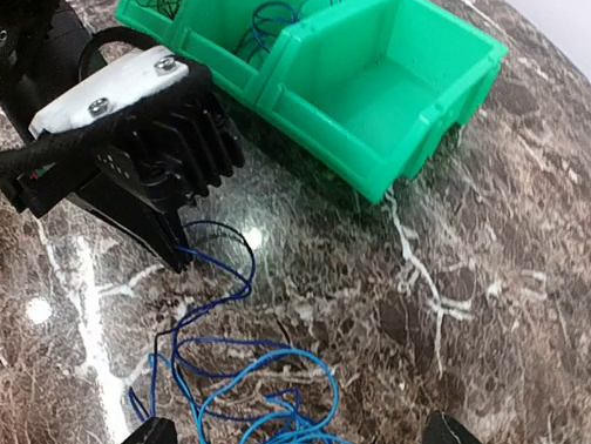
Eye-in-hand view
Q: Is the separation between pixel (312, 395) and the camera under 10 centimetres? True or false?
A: false
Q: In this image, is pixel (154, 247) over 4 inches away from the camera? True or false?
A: true
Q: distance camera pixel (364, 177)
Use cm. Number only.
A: 26.5
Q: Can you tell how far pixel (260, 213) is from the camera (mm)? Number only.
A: 288
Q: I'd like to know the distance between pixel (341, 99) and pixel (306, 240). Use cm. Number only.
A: 14.4
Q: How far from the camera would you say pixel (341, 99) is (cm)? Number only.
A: 34.6
